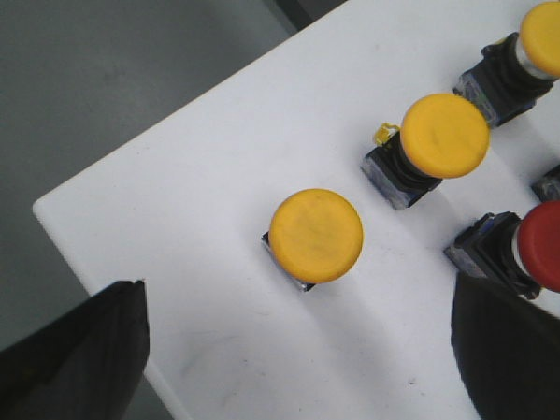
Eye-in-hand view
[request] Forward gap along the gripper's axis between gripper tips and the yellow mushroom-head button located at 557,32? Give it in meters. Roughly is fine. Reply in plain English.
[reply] To be level with the yellow mushroom-head button located at 557,32, the gripper must still advance 0.13 m.
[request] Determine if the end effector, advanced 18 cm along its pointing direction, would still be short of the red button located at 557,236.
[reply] No
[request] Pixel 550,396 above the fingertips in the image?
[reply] No.
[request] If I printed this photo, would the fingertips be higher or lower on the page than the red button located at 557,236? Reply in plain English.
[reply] In the photo, the fingertips appear lower than the red button located at 557,236.
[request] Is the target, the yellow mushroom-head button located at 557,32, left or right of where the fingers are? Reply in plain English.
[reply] The yellow mushroom-head button located at 557,32 lies to the gripper's right.
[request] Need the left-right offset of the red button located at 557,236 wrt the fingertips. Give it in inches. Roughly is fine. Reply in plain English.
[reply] The arm's lateral step to align the jaws with the red button located at 557,236 is 4 in to the right.
